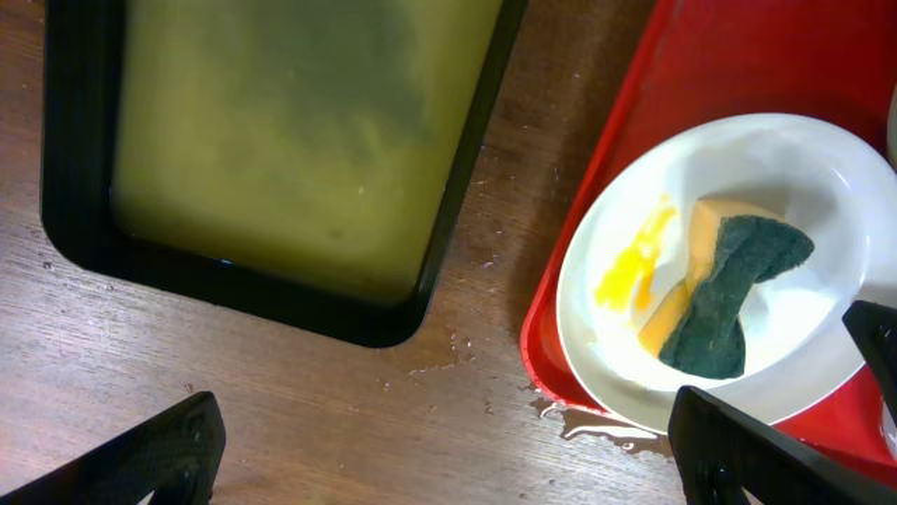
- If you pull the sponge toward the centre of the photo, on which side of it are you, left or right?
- left
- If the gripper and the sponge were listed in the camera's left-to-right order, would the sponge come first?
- no
